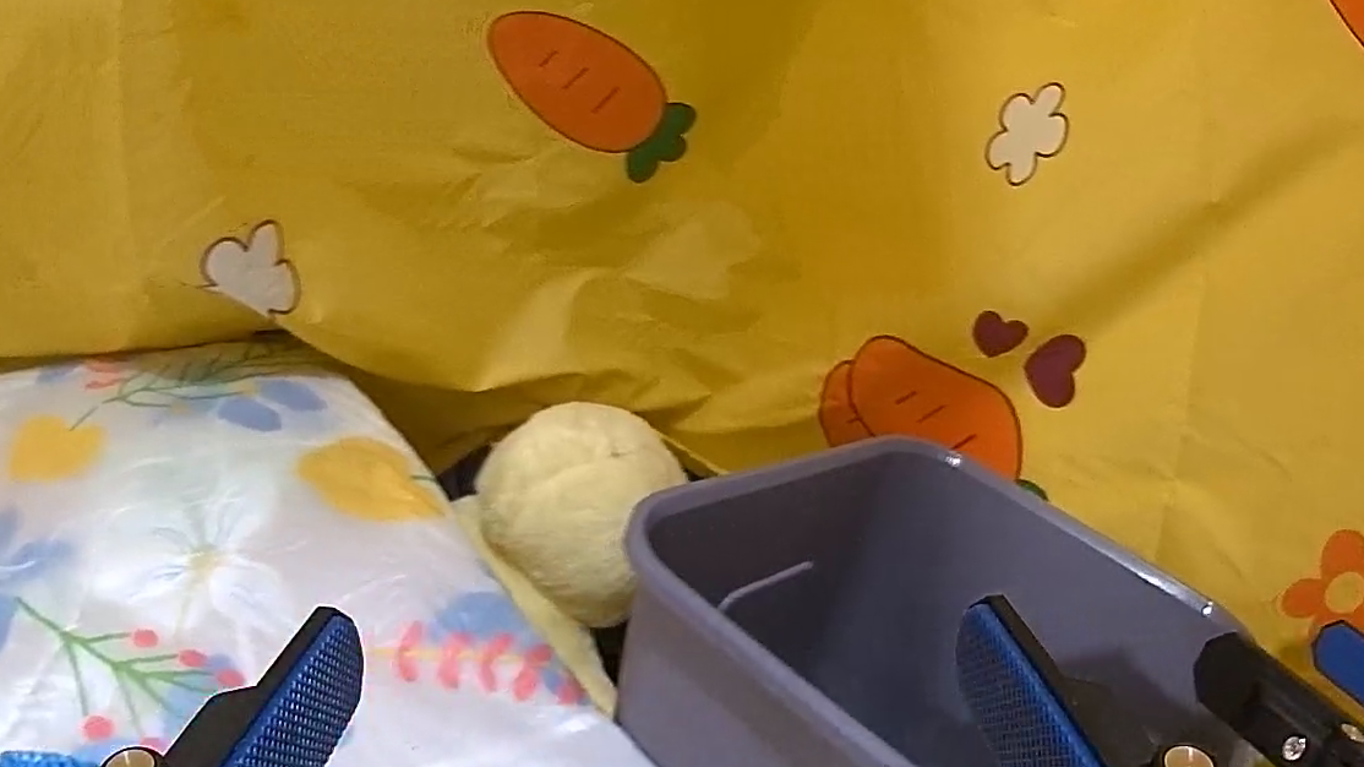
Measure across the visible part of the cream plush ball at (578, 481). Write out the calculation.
Real span ≈ 11.8 cm
Endpoints: (535, 584), (611, 406)
Span in the image = √((611 − 535)² + (584 − 406)²) = 194 px
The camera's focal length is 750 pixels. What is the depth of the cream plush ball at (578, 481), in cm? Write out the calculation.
Depth = focal length × real span / span in the image = 750 × 11.8 / 194 = 45.6 cm
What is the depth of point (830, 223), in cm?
53.4
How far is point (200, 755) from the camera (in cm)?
7.0
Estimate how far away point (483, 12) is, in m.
0.42
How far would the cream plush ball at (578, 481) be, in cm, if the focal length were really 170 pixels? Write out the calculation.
Depth = focal length × real span / span in the image = 170 × 11.8 / 194 = 10.3 cm
